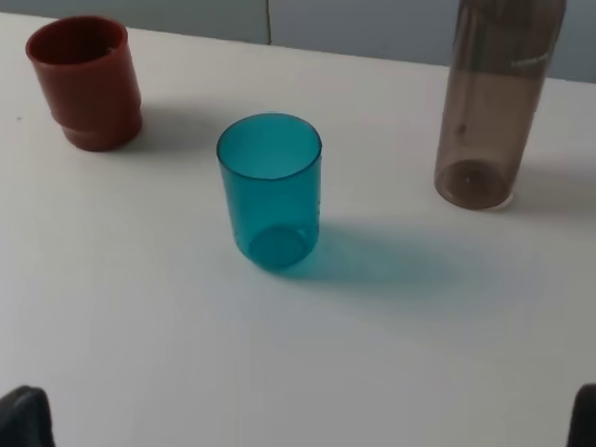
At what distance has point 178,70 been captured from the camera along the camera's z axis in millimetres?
642

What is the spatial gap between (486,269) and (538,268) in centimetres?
3.6

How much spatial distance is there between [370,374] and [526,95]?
206 mm

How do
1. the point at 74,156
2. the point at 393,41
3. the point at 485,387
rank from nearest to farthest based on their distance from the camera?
1. the point at 485,387
2. the point at 74,156
3. the point at 393,41

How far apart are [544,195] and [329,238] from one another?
0.171m

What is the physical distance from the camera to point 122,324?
447mm

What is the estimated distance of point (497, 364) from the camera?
420mm

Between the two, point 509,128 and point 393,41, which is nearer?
point 509,128

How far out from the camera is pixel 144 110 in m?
0.602

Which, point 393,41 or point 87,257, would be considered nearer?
point 87,257

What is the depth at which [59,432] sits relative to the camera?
1.301ft

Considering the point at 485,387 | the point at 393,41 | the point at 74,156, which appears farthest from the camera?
the point at 393,41

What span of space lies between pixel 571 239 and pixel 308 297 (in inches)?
7.76

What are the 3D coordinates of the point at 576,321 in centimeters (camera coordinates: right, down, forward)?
(18.3, 6.4, 44.1)

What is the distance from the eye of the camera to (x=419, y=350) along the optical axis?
42.8 cm

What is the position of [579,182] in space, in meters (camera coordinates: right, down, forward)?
(0.219, -0.032, 0.526)

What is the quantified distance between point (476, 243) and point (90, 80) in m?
0.320

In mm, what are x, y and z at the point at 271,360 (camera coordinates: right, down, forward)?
(-17, 88, 424)

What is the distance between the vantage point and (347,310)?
450 millimetres

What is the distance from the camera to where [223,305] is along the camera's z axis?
1.489 ft

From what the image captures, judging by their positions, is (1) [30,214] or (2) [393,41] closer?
(1) [30,214]

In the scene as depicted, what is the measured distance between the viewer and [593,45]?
71.6 cm

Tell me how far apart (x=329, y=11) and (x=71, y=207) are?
40.4 cm
